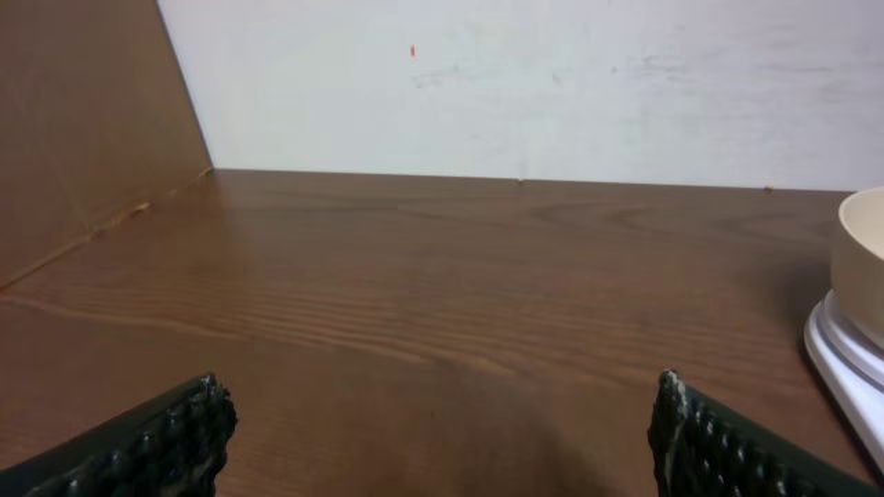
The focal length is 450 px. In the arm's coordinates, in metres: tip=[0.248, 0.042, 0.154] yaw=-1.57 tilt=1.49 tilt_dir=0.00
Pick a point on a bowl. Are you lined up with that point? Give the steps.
Bowl: pixel (858, 254)
Spot straight below the gripper: below the image
Offset right in the image ≈ 0.228 m
Offset up in the image ≈ 0.148 m
Image right, in the arm's axes = (cos(yaw), sin(yaw)) = (cos(-1.57), sin(-1.57)) = (0.001, -1.000)
Image up, in the arm's axes = (-sin(yaw), cos(yaw)) = (1.000, 0.001)
Move = offset right × image right + offset up × image up = 0.228 × (0.001, -1.000) + 0.148 × (1.000, 0.001) = (0.148, -0.228) m
New position = tip + move = (0.248, 0.042) + (0.148, -0.228) = (0.396, -0.186) m
Distance to move = √(0.148² + (-0.228)²) = 0.272 m
Lined up (within 0.02 m)? 0.272 ≥ 0.02, so no
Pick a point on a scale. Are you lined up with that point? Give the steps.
Scale: pixel (846, 354)
Spot straight below the gripper: below the image
Offset right in the image ≈ 0.239 m
Offset up in the image ≈ 0.137 m
Image right, in the arm's axes = (cos(yaw), sin(yaw)) = (cos(-1.57), sin(-1.57)) = (0.001, -1.000)
Image up, in the arm's axes = (-sin(yaw), cos(yaw)) = (1.000, 0.001)
Move = offset right × image right + offset up × image up = 0.239 × (0.001, -1.000) + 0.137 × (1.000, 0.001) = (0.137, -0.239) m
New position = tip + move = (0.248, 0.042) + (0.137, -0.239) = (0.385, -0.197) m
Distance to move = √(0.137² + (-0.239)²) = 0.275 m
Lined up (within 0.02 m)? 0.275 ≥ 0.02, so no
